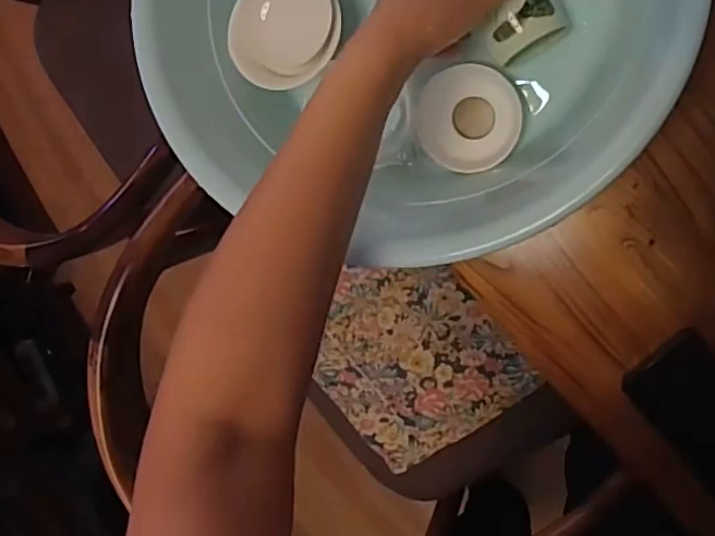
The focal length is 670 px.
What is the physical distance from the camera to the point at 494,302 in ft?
1.802

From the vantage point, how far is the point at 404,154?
49.0cm

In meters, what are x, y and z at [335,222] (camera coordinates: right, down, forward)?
(-0.012, -0.024, 0.355)

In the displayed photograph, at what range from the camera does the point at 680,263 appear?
1.599 ft

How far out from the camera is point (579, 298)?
52.6 cm

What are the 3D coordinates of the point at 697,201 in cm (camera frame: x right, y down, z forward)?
(26.3, -5.2, 47.2)

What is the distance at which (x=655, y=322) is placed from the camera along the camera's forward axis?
50.7cm

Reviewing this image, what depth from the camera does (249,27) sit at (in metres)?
0.496

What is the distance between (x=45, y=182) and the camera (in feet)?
5.322

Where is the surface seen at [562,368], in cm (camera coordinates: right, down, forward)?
(17.0, 8.6, 54.0)

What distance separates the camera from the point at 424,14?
36.0 centimetres

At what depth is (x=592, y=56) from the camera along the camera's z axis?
0.456 metres
